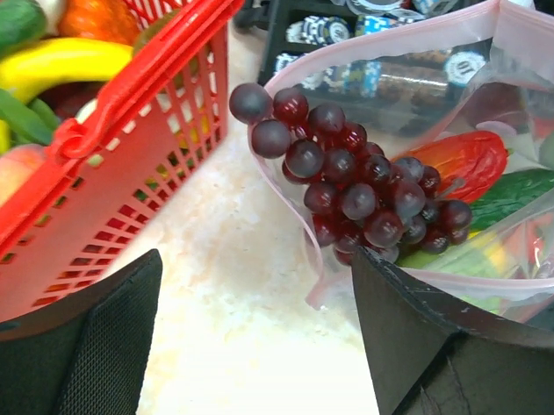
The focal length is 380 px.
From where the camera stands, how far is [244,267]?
0.42 m

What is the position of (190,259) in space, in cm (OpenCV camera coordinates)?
(-9.6, 5.8, 41.8)

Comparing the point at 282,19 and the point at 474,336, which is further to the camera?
the point at 282,19

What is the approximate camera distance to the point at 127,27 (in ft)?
1.13

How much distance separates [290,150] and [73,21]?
0.806 ft

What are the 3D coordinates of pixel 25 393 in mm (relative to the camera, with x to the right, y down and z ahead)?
(-41, 30, 59)

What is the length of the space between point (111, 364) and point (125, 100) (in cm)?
15.0

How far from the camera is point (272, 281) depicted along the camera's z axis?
41.2 cm

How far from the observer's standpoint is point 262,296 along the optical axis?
0.41m

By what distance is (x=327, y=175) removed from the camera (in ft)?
0.68

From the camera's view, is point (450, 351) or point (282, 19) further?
point (282, 19)

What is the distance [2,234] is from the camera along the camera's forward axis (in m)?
0.19

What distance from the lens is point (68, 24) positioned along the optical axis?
1.014 ft

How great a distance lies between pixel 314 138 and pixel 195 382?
307mm

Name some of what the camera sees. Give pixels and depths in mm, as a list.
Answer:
- pale marbled table (249, 286): 411 mm
- red lattice plastic basket (100, 181): 256 mm

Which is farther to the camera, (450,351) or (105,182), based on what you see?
(105,182)

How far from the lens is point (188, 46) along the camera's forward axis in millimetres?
216

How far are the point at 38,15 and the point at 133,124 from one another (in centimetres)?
10.9
